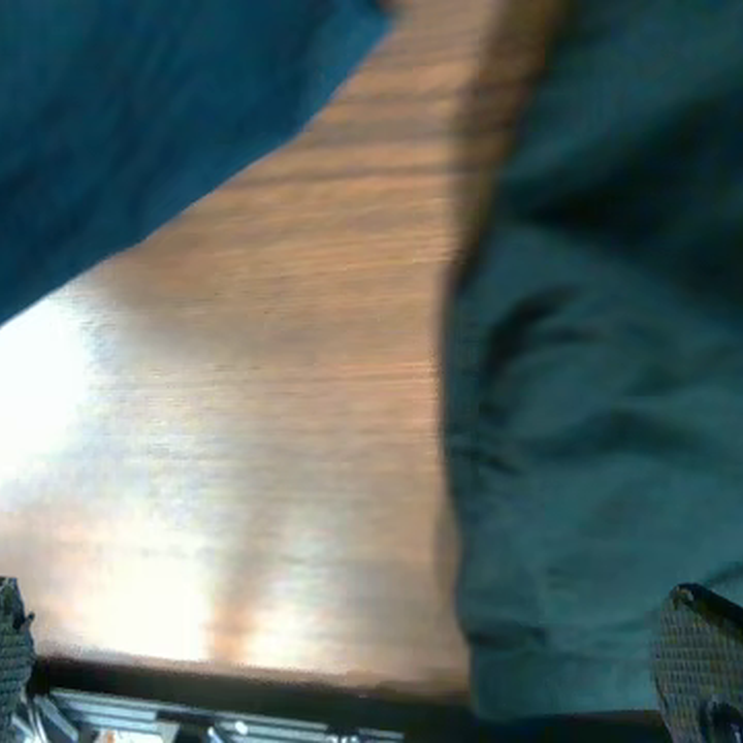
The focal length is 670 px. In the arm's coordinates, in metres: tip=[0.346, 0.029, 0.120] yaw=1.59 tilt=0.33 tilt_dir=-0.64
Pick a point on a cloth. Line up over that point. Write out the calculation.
Cloth: at (725, 364)
Going straight down, the gripper lands at: (436, 212)
Offset right in the image: about 0.078 m
Offset up in the image: about -0.018 m
Image right, in the arm's axes = (cos(yaw), sin(yaw)) = (cos(1.59), sin(1.59)) = (-0.019, 1.000)
Image up, in the arm's axes = (-sin(yaw), cos(yaw)) = (-1.000, -0.019)
Move = offset right * image right + offset up * image up = 0.078 * (-0.019, 1.000) + (-0.018) * (-1.000, -0.019) = (0.017, 0.078) m
Target = tip + move = (0.346, 0.029) + (0.017, 0.078) = (0.363, 0.107) m
Length of the move = sqrt(0.017^2 + 0.078^2) = 0.080 m
Lined up to begin with (within 0.02 m)? 0.080 >= 0.02, so no
